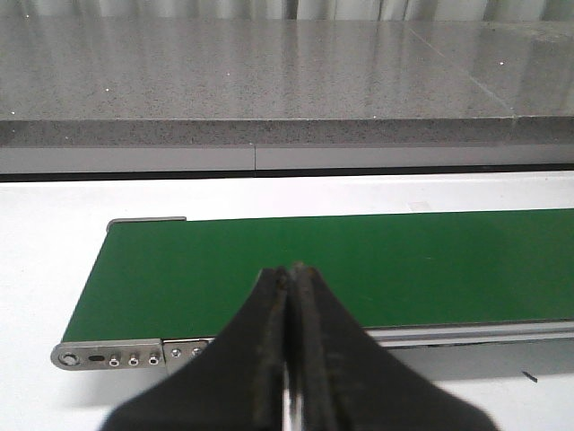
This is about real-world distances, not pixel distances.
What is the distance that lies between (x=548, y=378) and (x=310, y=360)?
15.97 inches

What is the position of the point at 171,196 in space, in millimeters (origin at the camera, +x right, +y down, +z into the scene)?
(-164, 1, 620)

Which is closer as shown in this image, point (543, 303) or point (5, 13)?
point (543, 303)

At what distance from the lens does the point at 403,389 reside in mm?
66

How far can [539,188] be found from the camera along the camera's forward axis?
0.656m

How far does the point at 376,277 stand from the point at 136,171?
1.359 feet

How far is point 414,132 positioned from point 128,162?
16.48 inches

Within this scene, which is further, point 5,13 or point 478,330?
point 5,13

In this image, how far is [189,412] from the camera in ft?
0.192

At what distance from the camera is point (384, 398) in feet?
0.207

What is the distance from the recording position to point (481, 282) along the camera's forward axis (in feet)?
1.287

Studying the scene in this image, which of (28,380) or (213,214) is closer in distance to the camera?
(28,380)

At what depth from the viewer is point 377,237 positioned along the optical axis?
0.444 meters

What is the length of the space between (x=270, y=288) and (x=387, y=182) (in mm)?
580

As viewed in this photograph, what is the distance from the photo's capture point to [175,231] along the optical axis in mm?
448

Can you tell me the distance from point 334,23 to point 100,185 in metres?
0.743

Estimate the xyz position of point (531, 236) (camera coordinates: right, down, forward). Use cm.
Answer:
(24.5, 4.1, 44.7)

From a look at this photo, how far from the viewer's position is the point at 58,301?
17.94 inches

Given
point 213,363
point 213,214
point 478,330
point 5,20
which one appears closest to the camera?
point 213,363

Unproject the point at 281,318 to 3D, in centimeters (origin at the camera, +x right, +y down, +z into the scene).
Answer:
(-0.1, 2.5, 9.1)

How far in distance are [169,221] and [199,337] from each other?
0.156 m

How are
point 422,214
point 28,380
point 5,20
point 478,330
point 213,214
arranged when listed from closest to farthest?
1. point 478,330
2. point 28,380
3. point 422,214
4. point 213,214
5. point 5,20

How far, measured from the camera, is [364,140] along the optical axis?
2.101ft
